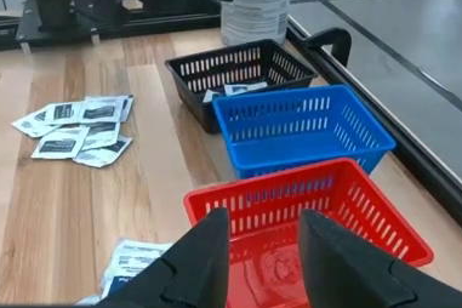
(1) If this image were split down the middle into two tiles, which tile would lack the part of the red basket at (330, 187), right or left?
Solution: left
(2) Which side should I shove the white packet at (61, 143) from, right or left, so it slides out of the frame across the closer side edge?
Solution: right
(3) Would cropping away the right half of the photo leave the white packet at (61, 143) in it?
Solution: yes
